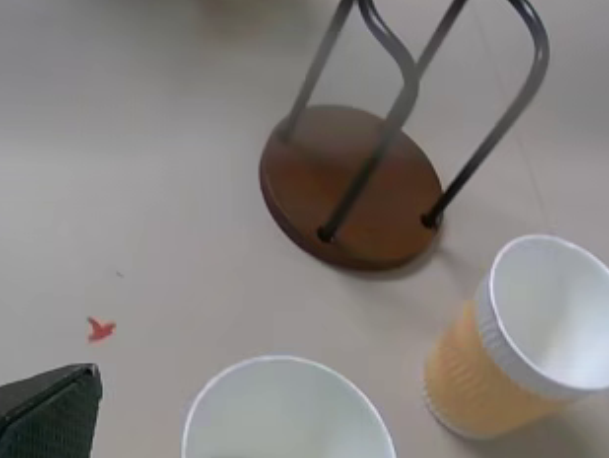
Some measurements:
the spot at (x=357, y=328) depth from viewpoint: 15.2 inches
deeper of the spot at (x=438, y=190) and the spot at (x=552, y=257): the spot at (x=438, y=190)
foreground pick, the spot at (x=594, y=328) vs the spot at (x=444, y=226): the spot at (x=594, y=328)
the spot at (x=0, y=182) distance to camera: 14.3 inches
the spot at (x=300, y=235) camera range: 15.6 inches
